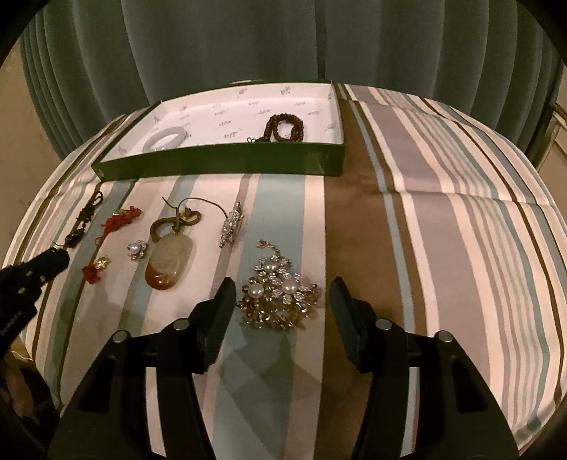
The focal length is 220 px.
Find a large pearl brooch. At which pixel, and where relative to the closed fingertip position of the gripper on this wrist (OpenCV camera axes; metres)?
(278,294), offset (-0.004, 0.001, -0.007)

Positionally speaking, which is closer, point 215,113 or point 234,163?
point 234,163

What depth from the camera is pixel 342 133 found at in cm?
18.6

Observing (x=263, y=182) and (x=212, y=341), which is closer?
(x=212, y=341)

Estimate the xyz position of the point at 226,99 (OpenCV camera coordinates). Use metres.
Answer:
(-0.100, -0.229, 0.327)

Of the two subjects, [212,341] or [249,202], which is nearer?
[212,341]

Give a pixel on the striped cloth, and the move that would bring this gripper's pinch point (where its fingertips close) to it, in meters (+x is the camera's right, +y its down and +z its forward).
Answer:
(442, 212), offset (0.141, -0.052, 0.029)

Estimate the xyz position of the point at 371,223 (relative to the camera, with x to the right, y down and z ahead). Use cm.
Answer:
(6.7, -0.5, 15.9)

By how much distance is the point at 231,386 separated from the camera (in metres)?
0.099

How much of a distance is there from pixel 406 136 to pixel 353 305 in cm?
25.2

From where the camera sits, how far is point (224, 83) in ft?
1.992

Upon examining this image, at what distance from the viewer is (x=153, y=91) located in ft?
2.001

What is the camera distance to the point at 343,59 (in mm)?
511

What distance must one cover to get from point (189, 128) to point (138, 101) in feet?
2.261

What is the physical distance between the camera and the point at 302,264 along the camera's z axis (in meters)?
0.145

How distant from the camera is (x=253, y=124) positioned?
267mm

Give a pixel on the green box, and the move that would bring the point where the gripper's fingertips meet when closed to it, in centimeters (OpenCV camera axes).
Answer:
(219, 164), offset (-6.3, -9.8, 6.7)

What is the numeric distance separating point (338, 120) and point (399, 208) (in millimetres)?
121

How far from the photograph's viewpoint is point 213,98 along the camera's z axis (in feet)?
1.075

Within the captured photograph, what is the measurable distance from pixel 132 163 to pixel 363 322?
0.268 metres
